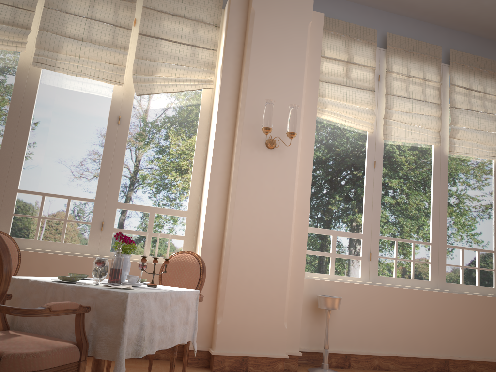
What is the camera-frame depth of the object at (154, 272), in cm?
257.2
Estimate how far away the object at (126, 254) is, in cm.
255.3
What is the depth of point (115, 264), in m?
2.37
